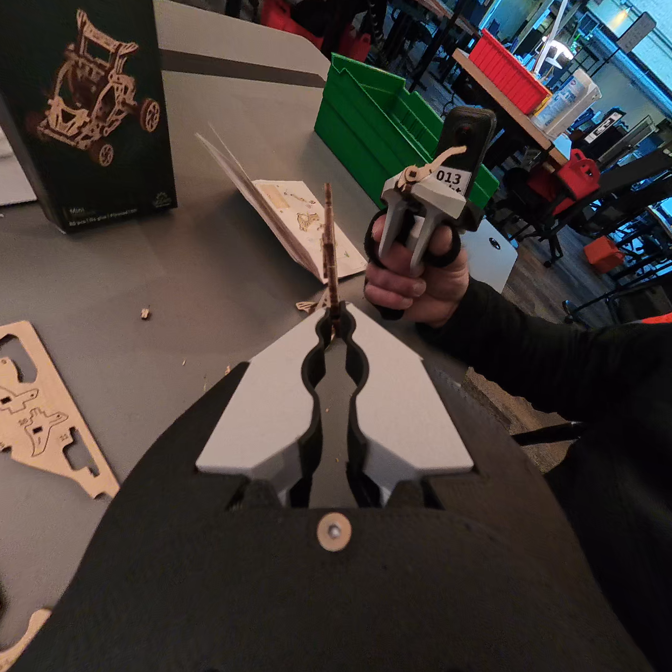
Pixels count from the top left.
The distance between the lens and the point at (221,162) is 10.1 inches.
Measured from the camera, the grey table located at (182,291) is 9.6 inches away.
The direct distance between the point at (61,215) and the green bin located at (382,120) works out to 15.6 inches.
The scene depth at the dark model box located at (91,109) is 7.2 inches.
Comparing how far the point at (61,215) and the punched wooden sheet located at (43,411) are from the camera, the farther is the point at (61,215).
Checking the point at (71,412) against the point at (374,156), the farther from the camera turns out to be the point at (374,156).
Judging by eye, the green bin located at (382,120) is 15.8 inches from the camera.
The camera sees the point at (167,48) at a depth of 15.9 inches.
